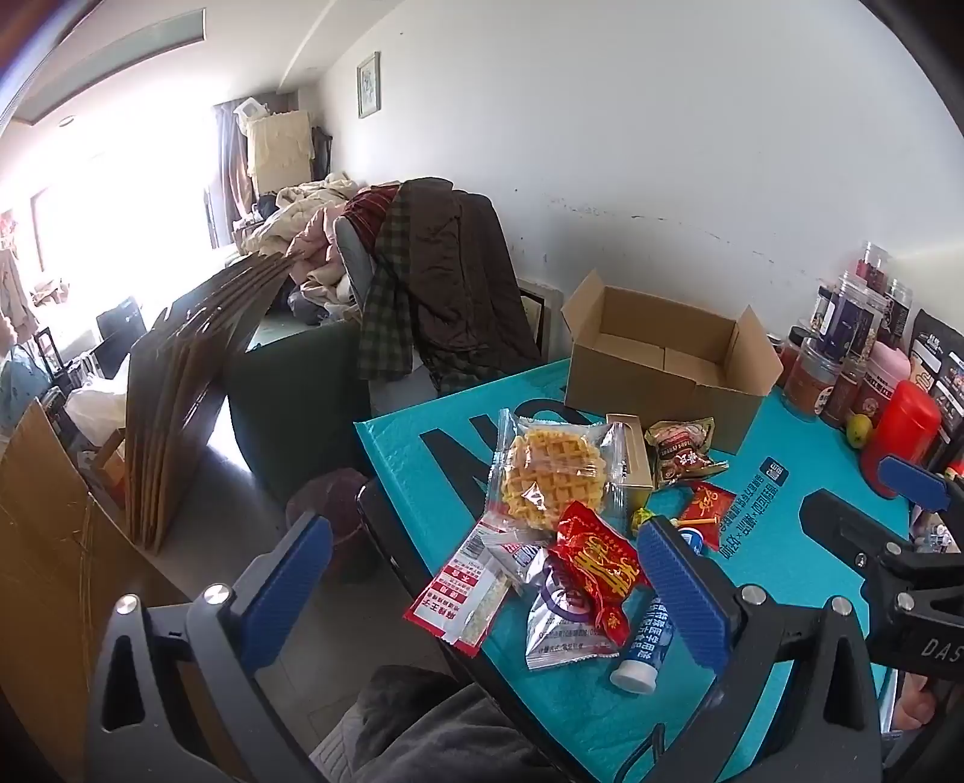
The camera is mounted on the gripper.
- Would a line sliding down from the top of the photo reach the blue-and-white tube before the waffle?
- no
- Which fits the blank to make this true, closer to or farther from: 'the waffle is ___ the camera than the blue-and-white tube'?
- farther from
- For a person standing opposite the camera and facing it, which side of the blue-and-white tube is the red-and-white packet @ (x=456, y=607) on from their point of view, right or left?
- right
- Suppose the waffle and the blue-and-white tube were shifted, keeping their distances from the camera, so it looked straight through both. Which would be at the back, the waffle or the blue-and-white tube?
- the waffle
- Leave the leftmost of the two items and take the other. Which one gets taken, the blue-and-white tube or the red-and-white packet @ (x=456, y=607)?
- the blue-and-white tube
